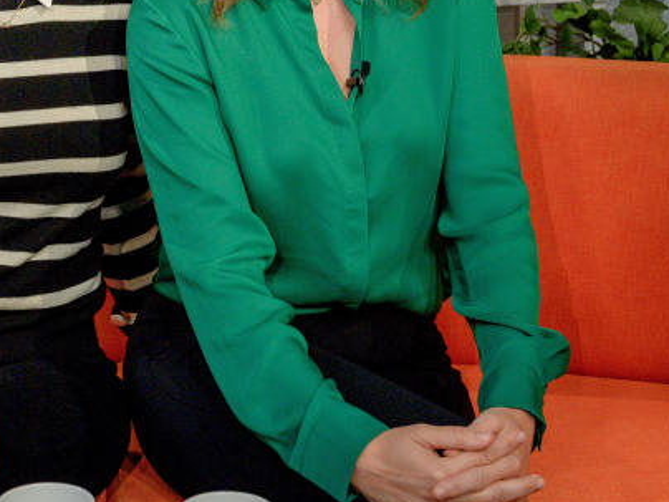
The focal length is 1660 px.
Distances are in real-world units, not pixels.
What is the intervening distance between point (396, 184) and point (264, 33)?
0.77 ft

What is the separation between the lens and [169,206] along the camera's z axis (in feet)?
6.20

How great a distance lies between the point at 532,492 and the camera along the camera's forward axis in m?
1.83

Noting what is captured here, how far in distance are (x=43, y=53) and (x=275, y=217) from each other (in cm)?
35

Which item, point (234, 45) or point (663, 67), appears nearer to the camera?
point (234, 45)

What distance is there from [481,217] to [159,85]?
0.41 metres

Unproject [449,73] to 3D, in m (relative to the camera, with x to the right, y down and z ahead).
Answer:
(0.14, -0.21, 1.98)

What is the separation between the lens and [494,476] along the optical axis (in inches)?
66.0

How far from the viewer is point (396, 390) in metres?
1.85

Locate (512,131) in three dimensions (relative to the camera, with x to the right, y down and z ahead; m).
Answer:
(0.21, -0.14, 2.03)

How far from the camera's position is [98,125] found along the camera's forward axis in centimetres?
201

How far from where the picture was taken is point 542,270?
237 cm

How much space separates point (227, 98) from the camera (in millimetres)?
1903

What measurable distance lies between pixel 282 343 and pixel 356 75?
0.35 meters

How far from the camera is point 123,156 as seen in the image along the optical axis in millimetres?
2042

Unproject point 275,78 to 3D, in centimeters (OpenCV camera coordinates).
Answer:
(-7, -20, 192)

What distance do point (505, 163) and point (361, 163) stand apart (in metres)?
0.18

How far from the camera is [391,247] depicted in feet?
6.43

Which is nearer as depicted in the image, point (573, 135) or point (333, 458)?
point (333, 458)

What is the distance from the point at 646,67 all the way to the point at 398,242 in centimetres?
60

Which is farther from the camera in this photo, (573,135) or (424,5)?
(573,135)
